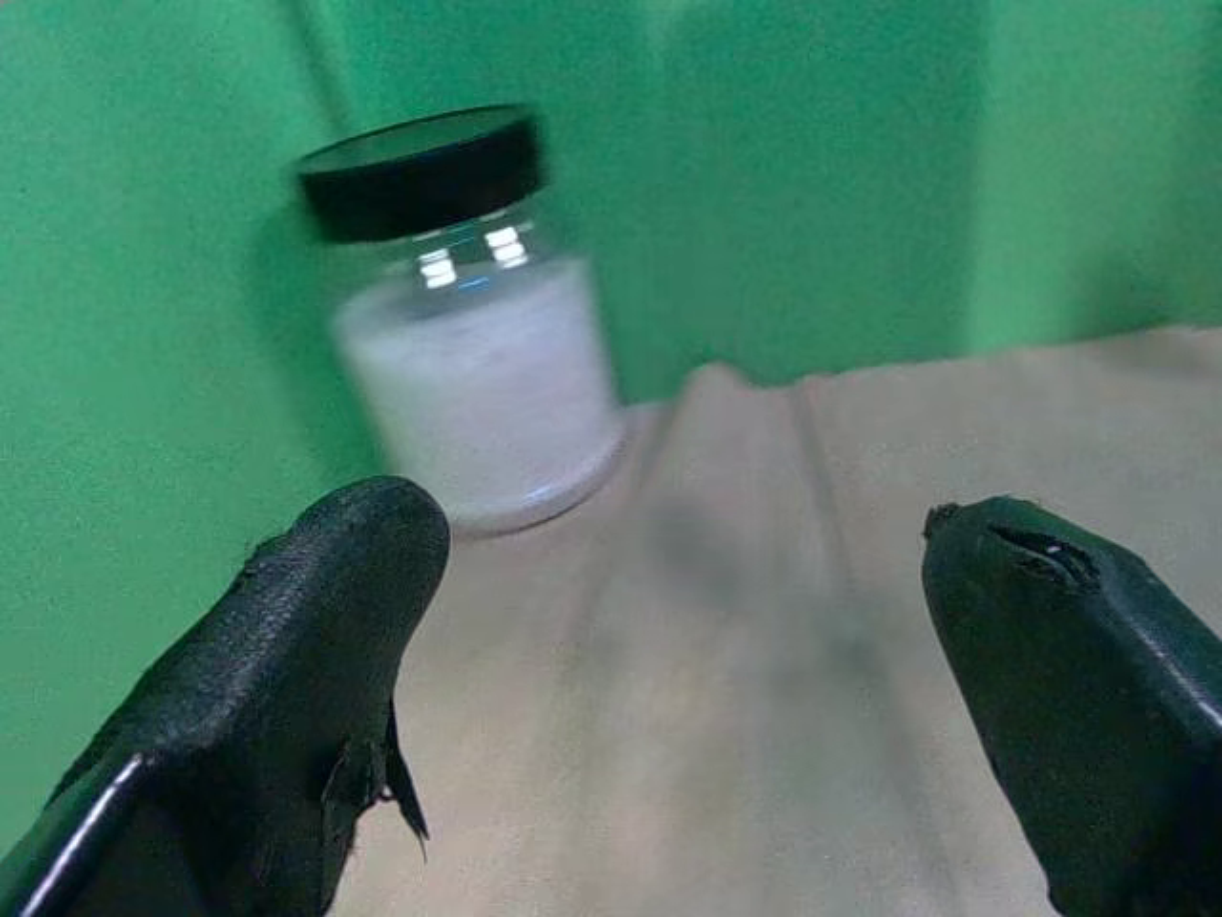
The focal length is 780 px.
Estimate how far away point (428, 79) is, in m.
0.34
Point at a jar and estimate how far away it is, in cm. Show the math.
Location: (464, 325)
Edges: (341, 353), (594, 294)
Apparent size = sqrt((594 - 341)**2 + (353 - 294)**2) = 260 px
Physical size ~ 10.8 cm
Distance from the camera = focal length * physical size / apparent size = 780 * 10.8 / 260 = 32.4 cm
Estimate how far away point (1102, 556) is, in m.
0.07
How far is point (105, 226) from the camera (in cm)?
23.9
